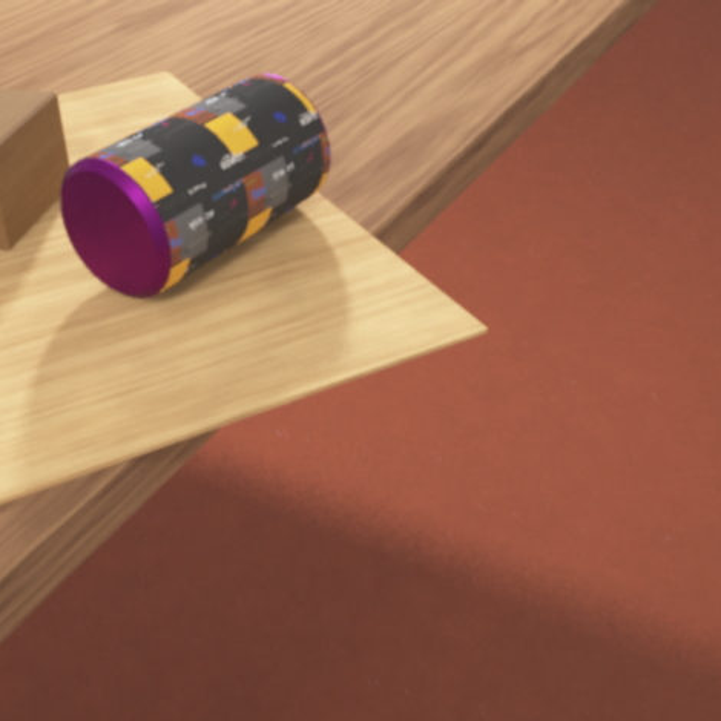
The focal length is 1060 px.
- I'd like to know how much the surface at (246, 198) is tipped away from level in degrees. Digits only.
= 85
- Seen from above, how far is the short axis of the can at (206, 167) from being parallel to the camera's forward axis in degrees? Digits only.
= 55
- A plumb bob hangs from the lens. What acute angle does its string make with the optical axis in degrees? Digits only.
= 54
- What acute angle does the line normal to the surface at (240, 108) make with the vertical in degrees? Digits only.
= 17
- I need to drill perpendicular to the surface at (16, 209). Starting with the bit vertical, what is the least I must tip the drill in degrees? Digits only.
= 90
